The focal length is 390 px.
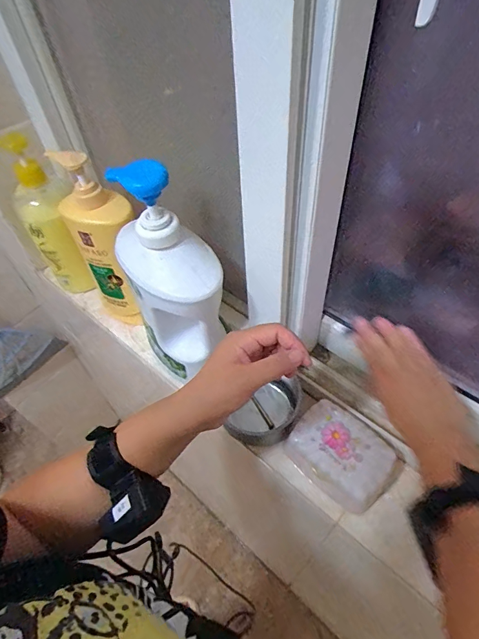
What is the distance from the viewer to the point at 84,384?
120.9cm

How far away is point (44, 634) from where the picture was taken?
238 mm

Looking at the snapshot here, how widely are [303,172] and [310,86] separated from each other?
62 mm

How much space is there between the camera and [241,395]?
317mm

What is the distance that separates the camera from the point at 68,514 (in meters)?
0.336

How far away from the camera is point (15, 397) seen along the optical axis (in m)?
1.137

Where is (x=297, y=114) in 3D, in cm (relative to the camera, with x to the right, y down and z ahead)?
(3.8, -13.6, 25.7)

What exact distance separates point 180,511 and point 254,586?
0.299m

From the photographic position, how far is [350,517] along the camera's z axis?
1.392 feet

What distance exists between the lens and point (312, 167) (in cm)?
30.1

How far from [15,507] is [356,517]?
33.7 cm

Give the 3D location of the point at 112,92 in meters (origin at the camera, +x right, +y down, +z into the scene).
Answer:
(-0.187, -0.334, 0.572)

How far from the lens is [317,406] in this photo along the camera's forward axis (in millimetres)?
465

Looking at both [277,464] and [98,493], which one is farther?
[277,464]

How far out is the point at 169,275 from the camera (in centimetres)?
37.2

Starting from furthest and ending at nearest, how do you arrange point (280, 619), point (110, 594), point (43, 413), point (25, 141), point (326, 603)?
point (43, 413)
point (280, 619)
point (326, 603)
point (25, 141)
point (110, 594)

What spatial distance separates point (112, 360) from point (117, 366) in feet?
0.101

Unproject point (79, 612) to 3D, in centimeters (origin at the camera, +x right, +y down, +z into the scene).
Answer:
(-10.7, 19.6, 25.9)

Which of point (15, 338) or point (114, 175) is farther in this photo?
point (15, 338)

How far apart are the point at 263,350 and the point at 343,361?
237 millimetres

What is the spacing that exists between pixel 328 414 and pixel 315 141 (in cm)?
30.2

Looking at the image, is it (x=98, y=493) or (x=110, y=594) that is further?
(x=98, y=493)

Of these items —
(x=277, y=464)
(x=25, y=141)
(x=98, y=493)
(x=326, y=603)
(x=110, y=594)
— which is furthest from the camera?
(x=326, y=603)
